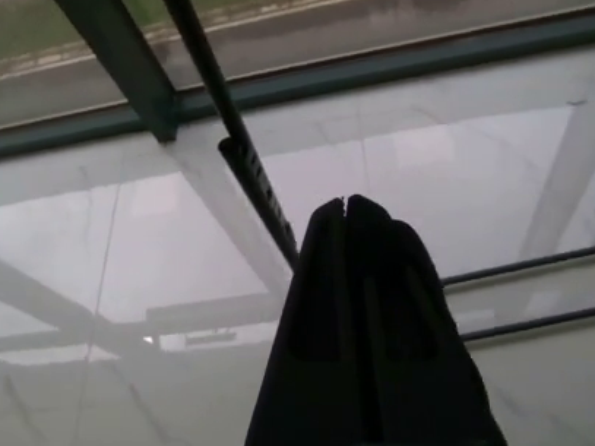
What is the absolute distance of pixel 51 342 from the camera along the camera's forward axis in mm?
1299

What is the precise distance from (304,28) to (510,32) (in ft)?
2.040

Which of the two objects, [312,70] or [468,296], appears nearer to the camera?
[468,296]

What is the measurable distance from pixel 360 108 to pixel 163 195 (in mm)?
669

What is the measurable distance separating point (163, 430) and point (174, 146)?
871mm

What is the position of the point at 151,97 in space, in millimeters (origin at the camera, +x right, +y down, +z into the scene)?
(-442, -381, 1449)

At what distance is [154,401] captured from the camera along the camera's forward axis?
1.159m

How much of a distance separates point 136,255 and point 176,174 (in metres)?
0.288

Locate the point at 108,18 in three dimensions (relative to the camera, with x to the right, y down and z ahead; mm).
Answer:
(-491, -534, 1245)

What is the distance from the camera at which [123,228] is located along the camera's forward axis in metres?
1.445

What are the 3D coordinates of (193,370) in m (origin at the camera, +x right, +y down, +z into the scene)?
(-0.255, 0.366, 1.177)

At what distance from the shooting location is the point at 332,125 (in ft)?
4.850

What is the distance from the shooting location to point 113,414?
1.163 m

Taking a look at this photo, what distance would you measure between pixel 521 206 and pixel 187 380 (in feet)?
3.111

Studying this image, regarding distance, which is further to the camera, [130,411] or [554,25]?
[554,25]

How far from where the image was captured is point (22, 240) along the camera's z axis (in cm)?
150.4

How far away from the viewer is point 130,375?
47.39 inches

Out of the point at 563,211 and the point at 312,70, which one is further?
the point at 312,70

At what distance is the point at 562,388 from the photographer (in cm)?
99.1

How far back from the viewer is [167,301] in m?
1.289

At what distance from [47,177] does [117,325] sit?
2.147ft
